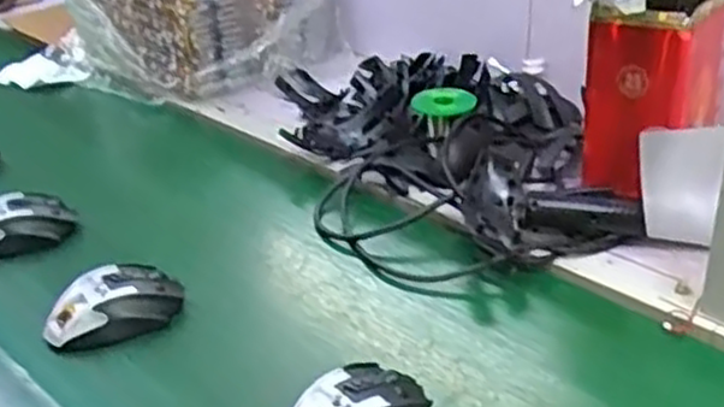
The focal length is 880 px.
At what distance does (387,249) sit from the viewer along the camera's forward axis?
0.833m

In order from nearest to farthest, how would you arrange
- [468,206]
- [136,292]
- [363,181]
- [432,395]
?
[432,395]
[136,292]
[468,206]
[363,181]

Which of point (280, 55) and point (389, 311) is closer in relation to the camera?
point (389, 311)

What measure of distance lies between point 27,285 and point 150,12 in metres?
0.430

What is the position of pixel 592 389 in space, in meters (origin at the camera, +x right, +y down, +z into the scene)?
(0.207, 0.167, 0.785)

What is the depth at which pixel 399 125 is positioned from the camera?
99.5cm

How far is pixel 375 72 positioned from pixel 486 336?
1.726 feet

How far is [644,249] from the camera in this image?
79.5 centimetres

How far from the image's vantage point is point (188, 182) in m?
1.090

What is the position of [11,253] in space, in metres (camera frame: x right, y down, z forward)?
(-0.349, 0.050, 0.874)

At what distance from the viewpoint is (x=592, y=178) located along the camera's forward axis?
33.51 inches

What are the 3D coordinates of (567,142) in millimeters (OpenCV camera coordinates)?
(220, -65, 952)

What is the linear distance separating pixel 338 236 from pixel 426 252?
8.8 centimetres

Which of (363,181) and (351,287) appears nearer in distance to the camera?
(351,287)

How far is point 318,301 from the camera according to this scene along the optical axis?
76.7 centimetres

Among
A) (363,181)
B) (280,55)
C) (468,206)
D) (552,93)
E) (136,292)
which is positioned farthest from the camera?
(280,55)

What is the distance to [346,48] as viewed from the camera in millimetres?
1276

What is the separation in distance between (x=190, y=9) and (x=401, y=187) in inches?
15.57

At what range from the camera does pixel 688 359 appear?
0.772 meters

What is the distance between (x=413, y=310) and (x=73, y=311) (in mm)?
282

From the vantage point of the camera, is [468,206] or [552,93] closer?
[468,206]

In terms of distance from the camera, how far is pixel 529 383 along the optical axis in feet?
2.139

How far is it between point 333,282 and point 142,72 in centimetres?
55.9
